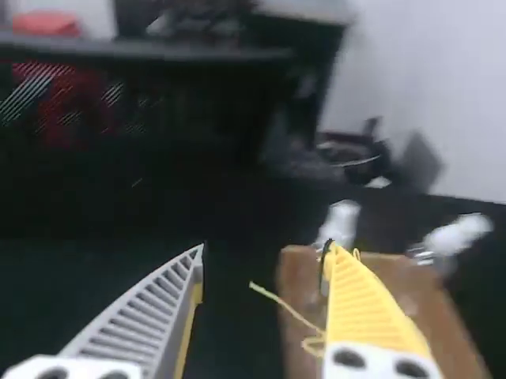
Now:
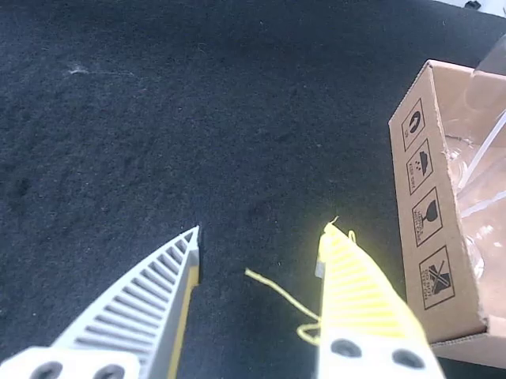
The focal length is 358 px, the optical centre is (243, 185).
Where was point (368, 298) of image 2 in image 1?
on the gripper
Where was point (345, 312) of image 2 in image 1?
on the gripper
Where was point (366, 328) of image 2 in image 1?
on the gripper
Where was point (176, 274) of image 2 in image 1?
on the gripper
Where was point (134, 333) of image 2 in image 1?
on the gripper
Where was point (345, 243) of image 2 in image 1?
on the gripper
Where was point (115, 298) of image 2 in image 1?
on the gripper
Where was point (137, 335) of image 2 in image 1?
on the gripper
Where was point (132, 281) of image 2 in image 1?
on the gripper
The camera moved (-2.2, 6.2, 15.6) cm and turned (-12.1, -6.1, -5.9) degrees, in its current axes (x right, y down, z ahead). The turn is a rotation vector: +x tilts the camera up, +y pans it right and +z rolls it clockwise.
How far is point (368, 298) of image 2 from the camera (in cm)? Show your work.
In image 1: it moves with the camera, so can't triangulate
Estimated depth ≈ 9.7 cm
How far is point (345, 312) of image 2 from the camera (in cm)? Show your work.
In image 1: it moves with the camera, so can't triangulate
Estimated depth ≈ 9.4 cm
